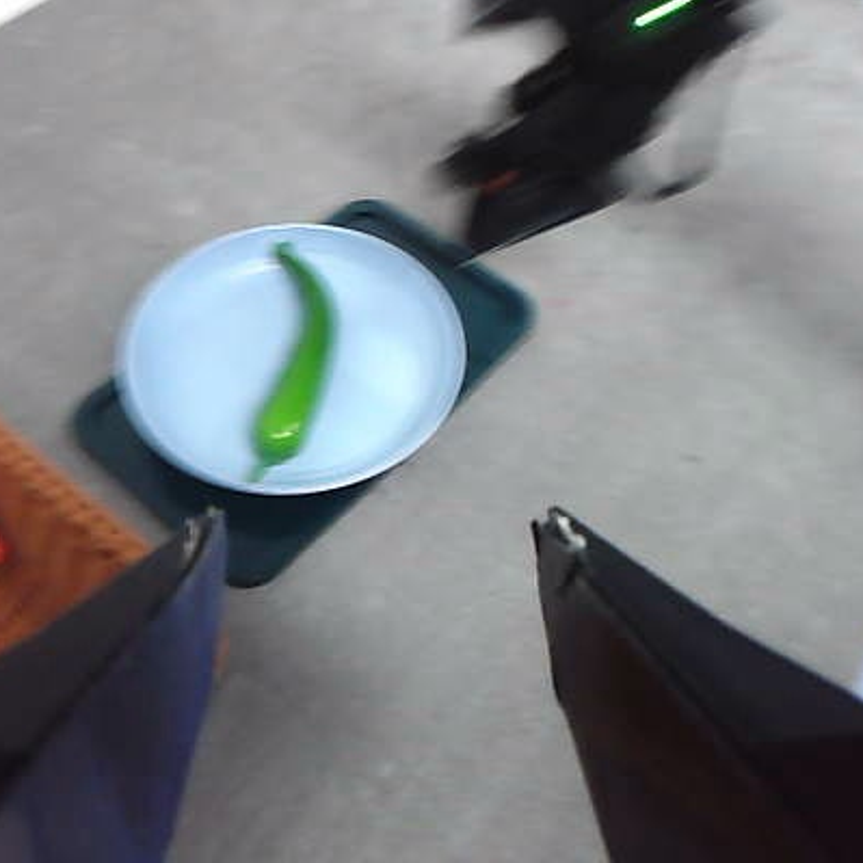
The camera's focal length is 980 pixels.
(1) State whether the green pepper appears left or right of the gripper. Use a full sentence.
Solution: To grasp the green pepper, the jaws have to slide left.
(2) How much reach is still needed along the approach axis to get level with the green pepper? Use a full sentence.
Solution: In the pointing direction, the distance still to close between the jaws and the green pepper is 40.0 centimetres.
